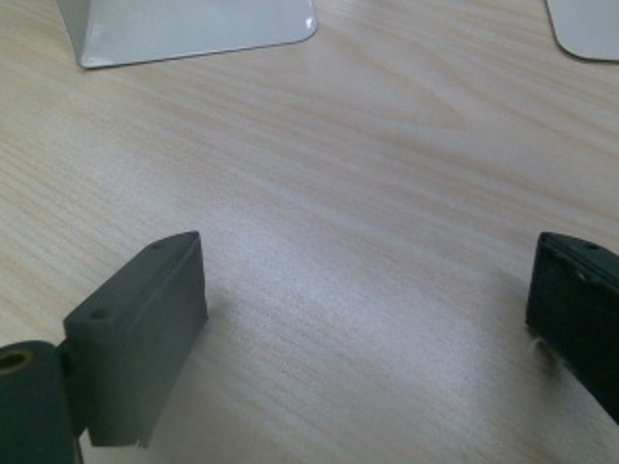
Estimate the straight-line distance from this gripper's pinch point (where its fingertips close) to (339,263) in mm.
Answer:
7

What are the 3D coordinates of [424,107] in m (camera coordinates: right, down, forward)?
(0.037, -0.040, 0.134)

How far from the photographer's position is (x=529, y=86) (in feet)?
0.447

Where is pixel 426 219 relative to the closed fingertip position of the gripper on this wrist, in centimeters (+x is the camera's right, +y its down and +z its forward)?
(1.8, -1.0, 0.2)

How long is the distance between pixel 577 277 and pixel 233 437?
2.99 inches

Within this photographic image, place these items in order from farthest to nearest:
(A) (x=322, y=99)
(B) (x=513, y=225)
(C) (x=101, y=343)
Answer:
(A) (x=322, y=99)
(B) (x=513, y=225)
(C) (x=101, y=343)

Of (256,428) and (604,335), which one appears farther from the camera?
(256,428)

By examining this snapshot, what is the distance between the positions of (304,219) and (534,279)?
5.9cm

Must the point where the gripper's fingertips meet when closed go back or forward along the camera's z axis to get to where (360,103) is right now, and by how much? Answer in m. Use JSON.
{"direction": "forward", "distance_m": 0.024}

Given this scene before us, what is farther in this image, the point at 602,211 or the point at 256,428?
the point at 602,211

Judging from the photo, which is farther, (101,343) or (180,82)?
(180,82)

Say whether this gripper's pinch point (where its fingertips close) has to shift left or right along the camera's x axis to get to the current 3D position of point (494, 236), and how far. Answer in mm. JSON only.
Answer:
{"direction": "right", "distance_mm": 36}

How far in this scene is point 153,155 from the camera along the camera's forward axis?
0.129m

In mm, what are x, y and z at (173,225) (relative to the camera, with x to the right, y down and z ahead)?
(-37, -2, 117)

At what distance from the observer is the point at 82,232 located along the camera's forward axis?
11.7cm

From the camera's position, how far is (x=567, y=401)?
0.296 ft

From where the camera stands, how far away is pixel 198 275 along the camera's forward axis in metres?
0.088

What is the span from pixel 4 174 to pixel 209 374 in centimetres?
9.0

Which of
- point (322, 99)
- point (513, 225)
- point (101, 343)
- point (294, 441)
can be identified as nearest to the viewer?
point (101, 343)

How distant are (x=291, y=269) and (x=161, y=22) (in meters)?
0.114

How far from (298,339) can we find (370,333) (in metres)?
0.017

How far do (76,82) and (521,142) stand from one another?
5.82 inches

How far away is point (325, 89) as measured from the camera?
0.139m

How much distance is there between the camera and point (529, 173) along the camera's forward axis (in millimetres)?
120

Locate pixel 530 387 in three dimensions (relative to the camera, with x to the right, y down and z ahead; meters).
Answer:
(0.050, 0.035, 0.092)

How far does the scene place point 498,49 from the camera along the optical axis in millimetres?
145

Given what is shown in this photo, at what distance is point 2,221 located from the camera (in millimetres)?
121
